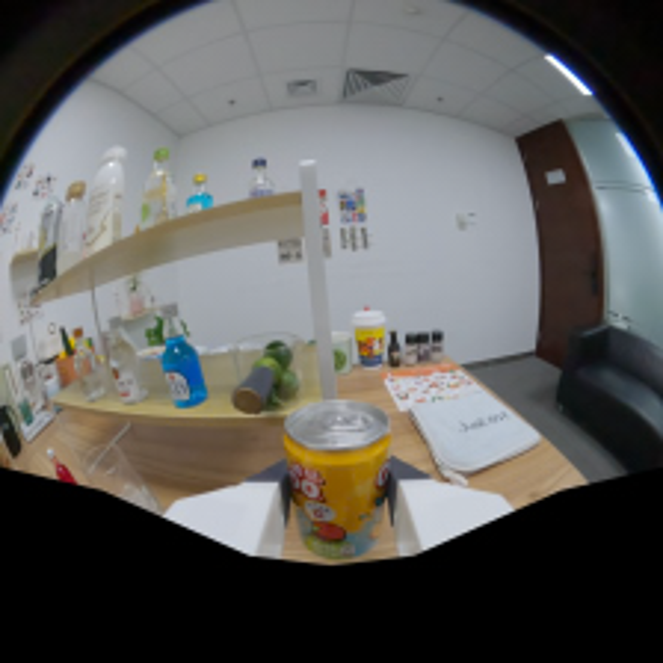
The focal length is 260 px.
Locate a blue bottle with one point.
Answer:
[182, 371]

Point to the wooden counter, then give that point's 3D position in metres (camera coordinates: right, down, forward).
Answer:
(489, 472), at (0.217, 0.191, 0.267)

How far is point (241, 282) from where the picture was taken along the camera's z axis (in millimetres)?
1950

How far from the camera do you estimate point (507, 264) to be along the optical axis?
6.655 feet

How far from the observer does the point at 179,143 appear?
158.0 cm

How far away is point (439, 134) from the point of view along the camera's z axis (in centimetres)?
169.5

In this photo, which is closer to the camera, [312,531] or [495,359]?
[312,531]

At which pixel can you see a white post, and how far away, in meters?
[318, 273], 0.170 meters

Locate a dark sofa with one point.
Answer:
(614, 386)

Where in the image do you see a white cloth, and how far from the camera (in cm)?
(466, 421), 36.5 cm

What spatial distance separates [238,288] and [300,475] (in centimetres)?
204.6

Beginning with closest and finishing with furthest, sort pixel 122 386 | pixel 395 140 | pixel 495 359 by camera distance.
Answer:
pixel 122 386 → pixel 395 140 → pixel 495 359

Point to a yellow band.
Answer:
[371, 338]

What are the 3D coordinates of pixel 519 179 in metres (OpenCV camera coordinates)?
(2.023, -1.666, 1.800)

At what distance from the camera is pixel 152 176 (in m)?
0.16

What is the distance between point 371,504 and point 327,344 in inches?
4.43

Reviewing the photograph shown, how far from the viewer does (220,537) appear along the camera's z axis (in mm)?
51

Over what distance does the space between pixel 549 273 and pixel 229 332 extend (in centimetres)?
321.5

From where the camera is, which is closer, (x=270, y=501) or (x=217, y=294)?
(x=270, y=501)

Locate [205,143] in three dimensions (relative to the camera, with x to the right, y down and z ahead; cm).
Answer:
(-113.3, -171.1, 162.1)

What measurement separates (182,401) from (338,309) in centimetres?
186.4

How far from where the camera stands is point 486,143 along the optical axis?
1700mm

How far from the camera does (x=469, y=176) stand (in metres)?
1.81
